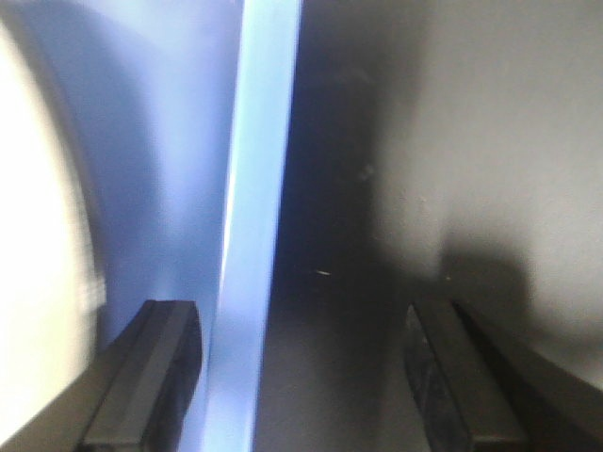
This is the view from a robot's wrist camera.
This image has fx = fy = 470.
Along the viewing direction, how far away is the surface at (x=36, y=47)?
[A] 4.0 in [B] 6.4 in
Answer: B
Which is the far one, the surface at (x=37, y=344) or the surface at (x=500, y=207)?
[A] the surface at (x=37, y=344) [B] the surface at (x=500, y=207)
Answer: A
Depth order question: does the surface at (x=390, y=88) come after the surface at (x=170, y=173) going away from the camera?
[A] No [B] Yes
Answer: A
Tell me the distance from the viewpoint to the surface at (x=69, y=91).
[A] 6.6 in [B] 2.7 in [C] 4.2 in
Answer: A
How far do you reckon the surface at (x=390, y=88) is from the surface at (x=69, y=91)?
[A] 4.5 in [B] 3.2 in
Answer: A
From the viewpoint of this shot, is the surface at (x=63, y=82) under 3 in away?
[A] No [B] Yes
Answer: A
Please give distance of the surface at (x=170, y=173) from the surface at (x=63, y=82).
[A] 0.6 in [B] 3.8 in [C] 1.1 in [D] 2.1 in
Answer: D
